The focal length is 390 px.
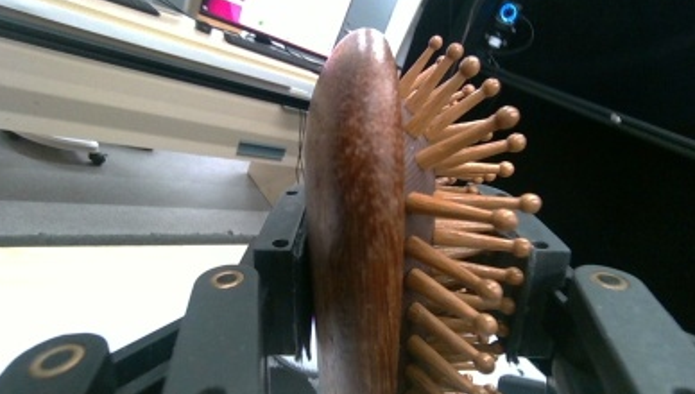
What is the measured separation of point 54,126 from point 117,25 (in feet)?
1.315

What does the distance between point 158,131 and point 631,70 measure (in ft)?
4.997

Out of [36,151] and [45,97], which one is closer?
[45,97]

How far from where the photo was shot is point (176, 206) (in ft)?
5.591

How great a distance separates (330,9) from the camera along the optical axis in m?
1.745

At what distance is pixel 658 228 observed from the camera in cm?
103.1

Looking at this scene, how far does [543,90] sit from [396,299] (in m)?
1.391

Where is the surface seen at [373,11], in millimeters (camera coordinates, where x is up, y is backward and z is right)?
(1709, -3531, 239)

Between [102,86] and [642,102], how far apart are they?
160.1 cm

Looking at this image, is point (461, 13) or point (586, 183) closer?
point (586, 183)

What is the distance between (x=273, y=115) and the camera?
5.082 ft

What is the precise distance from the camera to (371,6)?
3.493 metres

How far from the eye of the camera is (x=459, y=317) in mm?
83

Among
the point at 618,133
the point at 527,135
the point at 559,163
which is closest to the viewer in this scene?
the point at 618,133

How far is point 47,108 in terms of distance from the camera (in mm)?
1174

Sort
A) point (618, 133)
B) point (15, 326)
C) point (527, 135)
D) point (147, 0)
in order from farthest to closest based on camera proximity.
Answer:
point (147, 0) > point (527, 135) > point (618, 133) > point (15, 326)

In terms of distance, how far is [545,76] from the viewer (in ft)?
4.237

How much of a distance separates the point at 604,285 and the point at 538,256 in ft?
0.040

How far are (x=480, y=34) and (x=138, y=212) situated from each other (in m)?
1.497

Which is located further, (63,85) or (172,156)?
(172,156)

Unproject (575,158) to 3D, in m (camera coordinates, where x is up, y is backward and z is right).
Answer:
(0.122, -1.210, 0.721)

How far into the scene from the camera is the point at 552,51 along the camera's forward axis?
4.210 feet

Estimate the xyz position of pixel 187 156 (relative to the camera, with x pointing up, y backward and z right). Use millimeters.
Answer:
(224, -2145, -887)
